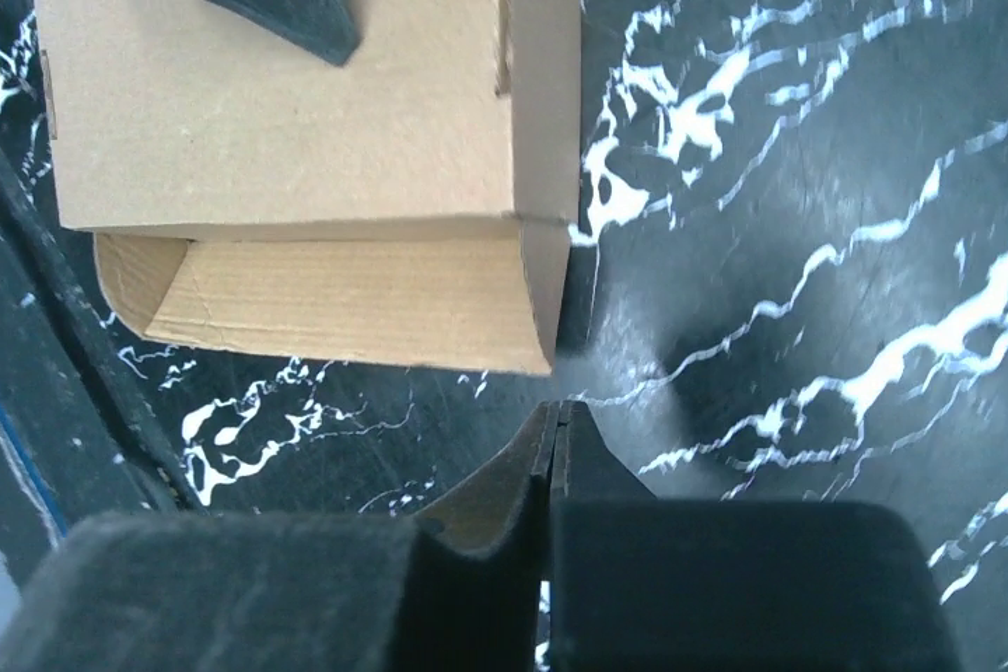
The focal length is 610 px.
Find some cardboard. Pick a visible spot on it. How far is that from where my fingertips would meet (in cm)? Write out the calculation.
Where the fingertips would meet: pixel (558, 414), depth: about 14.9 cm
Cardboard: pixel (328, 206), depth: about 18.0 cm
Forward = object depth - fingertip depth = 18.0 - 14.9 = 3.1 cm
Right of the fingertips: about -7.0 cm
Down from the fingertips: about -5.8 cm
Straight-line distance = sqrt(forward^2 + right^2 + down^2) = sqrt(3.1^2 + (-7.0)^2 + (-5.8)^2) = 9.6 cm
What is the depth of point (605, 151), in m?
0.202
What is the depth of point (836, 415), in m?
0.189
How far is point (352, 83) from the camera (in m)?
0.173
